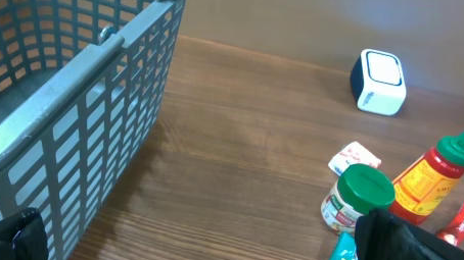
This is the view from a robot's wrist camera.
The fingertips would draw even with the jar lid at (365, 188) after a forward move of 26.0 centimeters.
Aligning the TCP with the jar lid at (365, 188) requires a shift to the right.
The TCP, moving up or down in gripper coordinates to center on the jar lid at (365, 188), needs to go 20.3 centimeters down.
